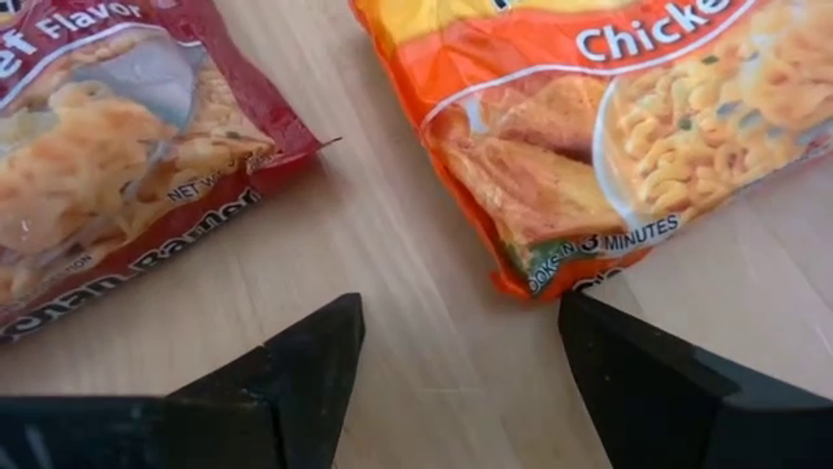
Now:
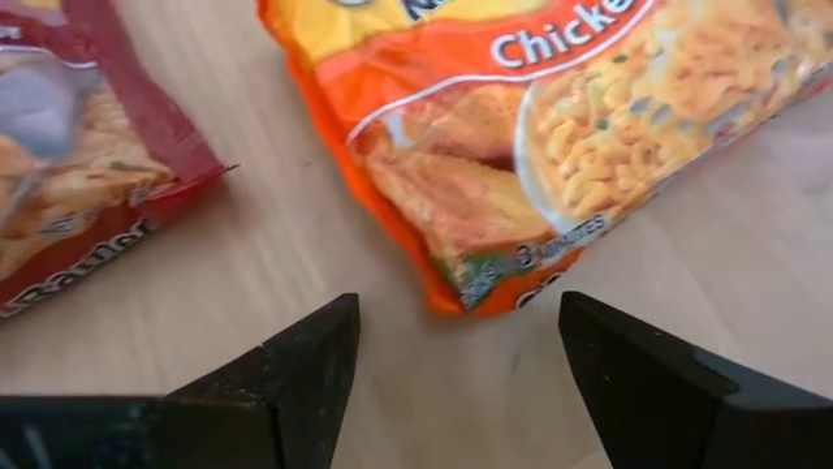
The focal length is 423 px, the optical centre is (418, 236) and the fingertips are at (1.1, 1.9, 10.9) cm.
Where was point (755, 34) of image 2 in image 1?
out of view
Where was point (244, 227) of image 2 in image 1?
[340, 201]
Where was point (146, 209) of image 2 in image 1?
[255, 178]
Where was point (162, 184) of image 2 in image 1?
[271, 154]
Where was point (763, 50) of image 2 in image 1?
out of view
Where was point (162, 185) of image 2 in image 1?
[271, 156]
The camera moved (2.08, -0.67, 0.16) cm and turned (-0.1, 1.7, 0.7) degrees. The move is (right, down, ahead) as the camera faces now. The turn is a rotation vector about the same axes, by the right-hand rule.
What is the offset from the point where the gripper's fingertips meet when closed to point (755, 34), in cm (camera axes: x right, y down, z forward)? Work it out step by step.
In image 1: out of view, so can't triangulate
Depth by eye ≈ 9.7 cm
Right of the camera = (x − centre x) × depth / focal length = (755 − 418) × 9.7 / 423 = 7.7 cm
Down from the camera = (y − centre y) × depth / focal length = (34 − 236) × 9.7 / 423 = -4.6 cm
From the fingertips = (right, down, depth) − fingertips = (7.7, -4.6, 9.7) − (1.1, 1.9, 10.9) = (6.6, -6.5, -1.2) cm
Between the fingers? no
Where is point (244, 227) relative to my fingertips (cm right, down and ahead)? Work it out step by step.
In image 1: (340, 201)
Lens distortion: small
Corrected for the turn = (340, 201) rotated by (0.1, -1.7, -0.7) degrees = (327, 201)
Disparity in x = 327 − 244 = 83 px
Pixels from centre = 327 − 418 = -91 px
Depth = (focal length × move right − pixels from centre × move ahead) / disparity = (423 × 2.08 − (-91) × 0.16) / 83 = (879.84 − (-14.56)) / 83 = 894.4 / 83 = 10.8 cm
Right of the camera = (x − centre x) × depth / focal length = (244 − 418) × 10.8 / 423 = -4.4 cm
Down from the camera = (y − centre y) × depth / focal length = (227 − 236) × 10.8 / 423 = -0.2 cm
From the fingertips = (right, down, depth) − fingertips = (-4.4, -0.2, 10.8) − (1.1, 1.9, 10.9) = (-5.5, -2.1, -0.1) cm
Between the fingers? no
